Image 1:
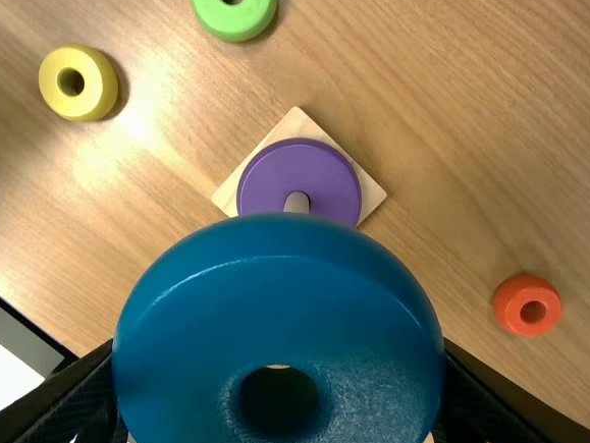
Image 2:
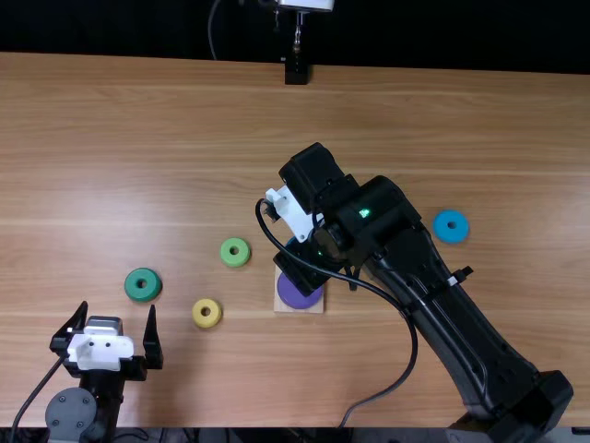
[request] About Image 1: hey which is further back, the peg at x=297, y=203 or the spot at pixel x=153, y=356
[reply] the peg at x=297, y=203
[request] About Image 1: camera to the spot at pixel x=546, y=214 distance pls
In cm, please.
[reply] 27.9 cm
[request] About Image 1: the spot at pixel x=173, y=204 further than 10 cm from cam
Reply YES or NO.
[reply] YES
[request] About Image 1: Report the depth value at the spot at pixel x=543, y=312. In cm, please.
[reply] 27.8 cm
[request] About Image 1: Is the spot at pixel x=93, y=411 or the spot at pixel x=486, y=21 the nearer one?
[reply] the spot at pixel x=93, y=411
